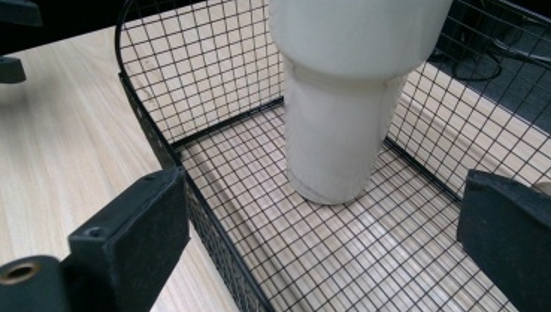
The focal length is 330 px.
[INFO] dist the tumbler near (348, 91) to the point at (163, 241): 132 millimetres
[INFO] the tumbler near (348, 91) distance to camera: 179 millimetres
[INFO] line length the point at (402, 309) to the point at (38, 285): 238 millimetres
[INFO] the point at (320, 191)–the point at (57, 105) distance: 321 millimetres
[INFO] farther target (the point at (402, 309), the point at (163, 241)): The point at (402, 309)
[INFO] distance from camera to the point at (160, 254): 80 millimetres
[INFO] the point at (57, 105) range from camera: 383 millimetres
[INFO] the point at (463, 261)/the point at (38, 285) farther from lens: The point at (463, 261)
